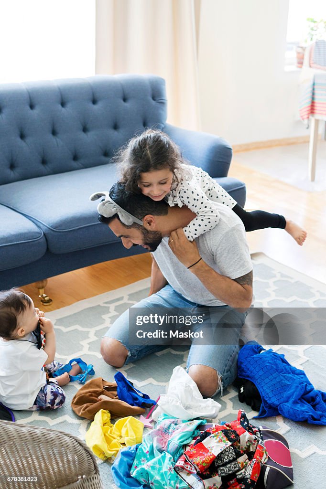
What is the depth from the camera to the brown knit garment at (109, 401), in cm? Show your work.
Opposite edges: (76, 415), (144, 408)
Real size parallel to the image plane ≈ 23.7 cm
Size in the image = √((144 − 76)² + (415 − 408)²) = 68 px
Focal length ≈ 540 px
Depth = focal length × real size / size in the image = 540 × 23.7 / 68 = 188.2 cm
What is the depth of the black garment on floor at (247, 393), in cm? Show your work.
Opposite edges: (243, 378), (253, 410)
Real size parallel to the image plane ≈ 11.8 cm
Size in the image = √((253 − 243)² + (410 − 378)²) = 34 px
Depth = focal length × real size / size in the image = 540 × 11.8 / 34 = 187.4 cm
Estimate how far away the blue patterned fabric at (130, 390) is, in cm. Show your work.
Opposite edges: (114, 375), (152, 407)
Real size parallel to the image plane ≈ 17.3 cm
Size in the image = √((152 − 114)² + (407 − 375)²) = 50 px
Depth = focal length × real size / size in the image = 540 × 17.3 / 50 = 186.8 cm
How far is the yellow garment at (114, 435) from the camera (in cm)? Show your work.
Opposite edges: (85, 435), (142, 435)
Real size parallel to the image plane ≈ 18.6 cm
Size in the image = 142 − 85 = 57 px
Depth = focal length × real size / size in the image = 540 × 18.6 / 57 = 176.2 cm
